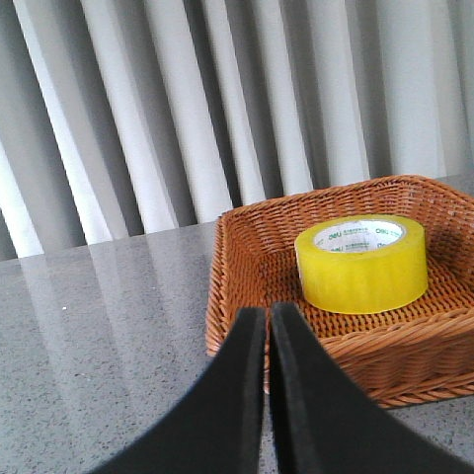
the tape near [360, 264] - width - 10.8 centimetres.
